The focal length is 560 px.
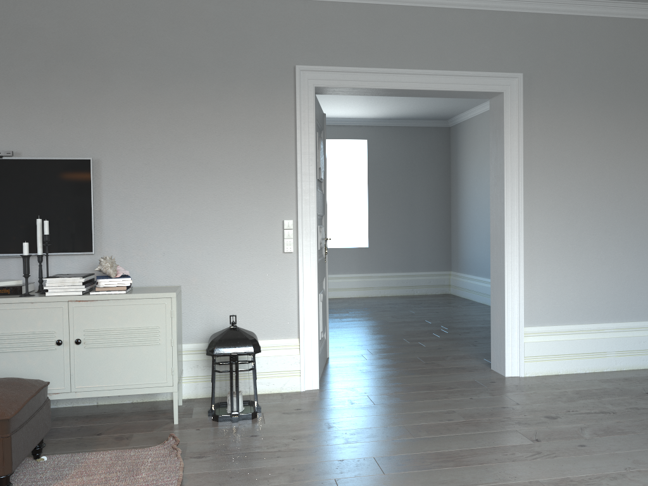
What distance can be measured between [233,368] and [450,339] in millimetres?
2800

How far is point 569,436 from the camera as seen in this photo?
2.94 metres

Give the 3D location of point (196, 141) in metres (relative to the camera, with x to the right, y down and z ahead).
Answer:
(-0.84, -0.64, 3.70)

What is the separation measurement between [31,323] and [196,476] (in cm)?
130

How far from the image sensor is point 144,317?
125 inches

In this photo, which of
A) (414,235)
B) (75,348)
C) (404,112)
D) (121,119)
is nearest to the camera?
(75,348)

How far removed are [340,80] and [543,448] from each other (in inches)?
101

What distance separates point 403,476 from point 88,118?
9.23ft

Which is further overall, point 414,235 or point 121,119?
point 414,235

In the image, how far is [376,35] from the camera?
389 centimetres

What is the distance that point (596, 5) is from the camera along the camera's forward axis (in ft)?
13.5

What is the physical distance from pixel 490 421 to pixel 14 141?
131 inches

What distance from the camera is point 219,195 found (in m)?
3.73

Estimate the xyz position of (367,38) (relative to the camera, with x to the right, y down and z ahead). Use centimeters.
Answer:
(30, -139, 388)

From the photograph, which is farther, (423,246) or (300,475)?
(423,246)

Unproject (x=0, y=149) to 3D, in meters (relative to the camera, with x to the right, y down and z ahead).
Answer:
(-2.01, -0.56, 3.49)

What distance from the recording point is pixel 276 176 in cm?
379

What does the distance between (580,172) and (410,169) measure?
4703mm

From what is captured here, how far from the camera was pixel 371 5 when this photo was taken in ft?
12.7

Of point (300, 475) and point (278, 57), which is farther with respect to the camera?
point (278, 57)

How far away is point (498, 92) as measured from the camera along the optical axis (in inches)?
159

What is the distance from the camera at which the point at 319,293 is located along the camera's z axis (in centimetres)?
419

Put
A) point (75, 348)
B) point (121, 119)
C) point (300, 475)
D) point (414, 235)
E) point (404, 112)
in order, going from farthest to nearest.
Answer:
point (414, 235), point (404, 112), point (121, 119), point (75, 348), point (300, 475)
